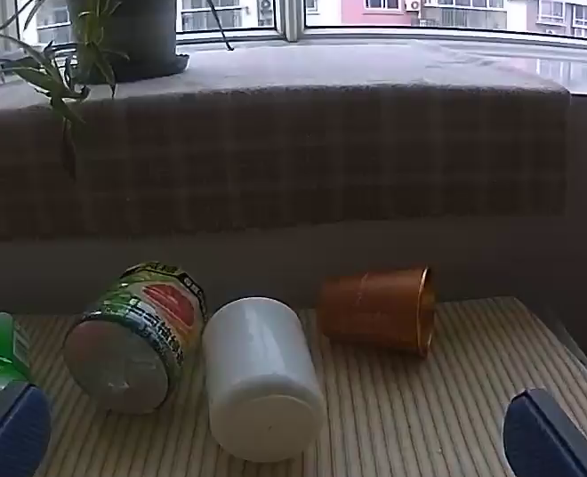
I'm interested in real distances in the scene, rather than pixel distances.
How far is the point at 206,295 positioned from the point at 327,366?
0.563 feet

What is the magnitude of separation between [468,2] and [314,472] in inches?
48.13

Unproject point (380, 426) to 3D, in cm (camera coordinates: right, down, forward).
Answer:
(6.0, 12.9, 35.9)

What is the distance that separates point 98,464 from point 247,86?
0.340 m

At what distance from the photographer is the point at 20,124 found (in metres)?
0.463

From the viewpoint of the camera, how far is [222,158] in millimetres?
491

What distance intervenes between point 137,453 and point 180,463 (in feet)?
0.102

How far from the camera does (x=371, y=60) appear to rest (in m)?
0.645

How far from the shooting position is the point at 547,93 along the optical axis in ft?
1.599

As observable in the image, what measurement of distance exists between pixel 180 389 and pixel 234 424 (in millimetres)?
101

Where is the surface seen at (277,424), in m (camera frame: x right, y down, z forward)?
(-0.009, 0.110, 0.311)

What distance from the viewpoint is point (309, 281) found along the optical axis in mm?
546

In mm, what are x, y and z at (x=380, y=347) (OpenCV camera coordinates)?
(71, 89, 440)

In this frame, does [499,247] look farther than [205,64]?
No

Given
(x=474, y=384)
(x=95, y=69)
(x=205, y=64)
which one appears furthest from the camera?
(x=205, y=64)

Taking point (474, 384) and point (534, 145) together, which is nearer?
point (474, 384)

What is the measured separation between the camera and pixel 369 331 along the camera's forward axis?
417mm

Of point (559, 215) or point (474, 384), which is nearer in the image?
point (474, 384)

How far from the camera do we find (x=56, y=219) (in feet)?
1.645

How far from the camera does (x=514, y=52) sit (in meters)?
1.181

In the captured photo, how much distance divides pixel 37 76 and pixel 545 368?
1.610ft

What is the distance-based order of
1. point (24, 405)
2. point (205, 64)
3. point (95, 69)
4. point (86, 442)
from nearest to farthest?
1. point (24, 405)
2. point (86, 442)
3. point (95, 69)
4. point (205, 64)

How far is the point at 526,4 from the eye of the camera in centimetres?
122.0
